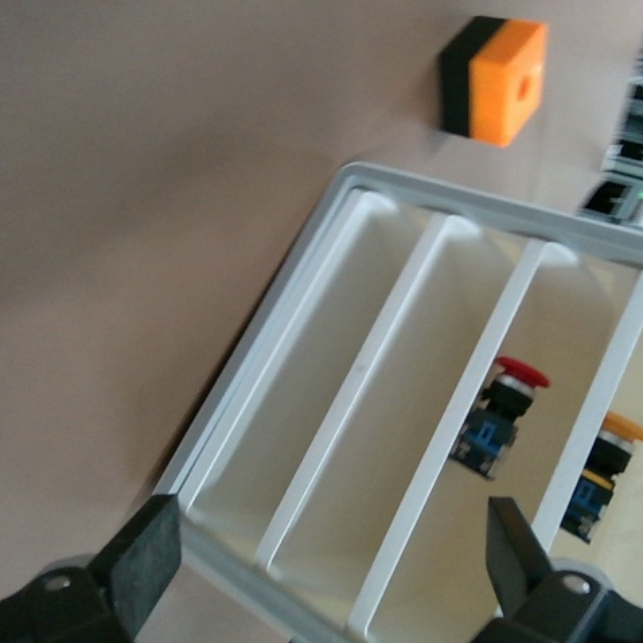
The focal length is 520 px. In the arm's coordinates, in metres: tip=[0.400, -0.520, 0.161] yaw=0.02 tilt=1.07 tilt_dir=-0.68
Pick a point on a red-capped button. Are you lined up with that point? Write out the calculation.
Red-capped button: at (515, 369)
Going straight down, the gripper lands at: (46, 331)
Offset right in the picture: about 0.186 m
Offset up in the picture: about -0.083 m
Picture right, in the arm's axes = (cos(yaw), sin(yaw)) = (cos(0.02), sin(0.02)) = (1.000, 0.020)
Picture up, in the arm's axes = (-sin(yaw), cos(yaw)) = (-0.020, 1.000)
Move = offset right * picture right + offset up * picture up = 0.186 * (1.000, 0.020) + (-0.083) * (-0.020, 1.000) = (0.188, -0.079) m
New position = tip + move = (0.400, -0.520) + (0.188, -0.079) = (0.588, -0.599) m
Distance to move = sqrt(0.188^2 + (-0.079)^2) = 0.204 m
Lined up (within 0.02 m)? 0.204 >= 0.02, so no
